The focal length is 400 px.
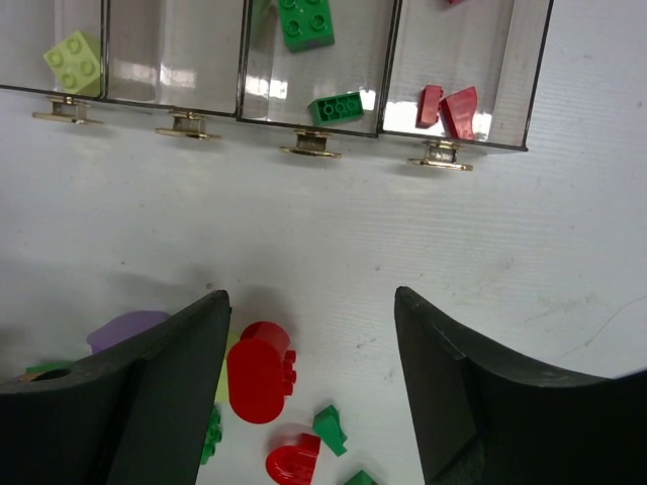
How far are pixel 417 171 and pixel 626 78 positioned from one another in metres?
0.146

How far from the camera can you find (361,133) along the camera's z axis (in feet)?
0.698

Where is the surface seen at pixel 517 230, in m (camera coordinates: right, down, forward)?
(0.136, -0.010, 0.282)

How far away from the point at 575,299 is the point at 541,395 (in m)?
0.287

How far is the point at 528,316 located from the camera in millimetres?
293

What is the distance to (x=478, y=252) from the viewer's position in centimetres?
28.7

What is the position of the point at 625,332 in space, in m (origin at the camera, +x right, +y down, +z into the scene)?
(0.220, 0.064, 0.290)

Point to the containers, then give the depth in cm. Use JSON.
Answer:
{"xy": [241, 61], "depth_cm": 21.7}

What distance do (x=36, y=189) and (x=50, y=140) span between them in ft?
0.130

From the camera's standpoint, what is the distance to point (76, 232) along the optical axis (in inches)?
12.16

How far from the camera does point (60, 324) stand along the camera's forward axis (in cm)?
32.5

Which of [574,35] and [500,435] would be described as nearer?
[500,435]

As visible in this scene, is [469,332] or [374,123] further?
[374,123]

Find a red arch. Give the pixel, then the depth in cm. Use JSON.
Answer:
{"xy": [293, 459], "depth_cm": 31.5}

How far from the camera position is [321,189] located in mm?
288

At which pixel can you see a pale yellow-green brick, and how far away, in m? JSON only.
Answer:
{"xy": [72, 61], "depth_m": 0.263}

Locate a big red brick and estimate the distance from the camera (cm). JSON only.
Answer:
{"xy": [259, 374], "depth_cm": 26.7}

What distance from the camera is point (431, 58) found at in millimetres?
265

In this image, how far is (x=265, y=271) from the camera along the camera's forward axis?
30.3cm

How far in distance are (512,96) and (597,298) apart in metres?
0.158

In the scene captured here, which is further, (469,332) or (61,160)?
(61,160)
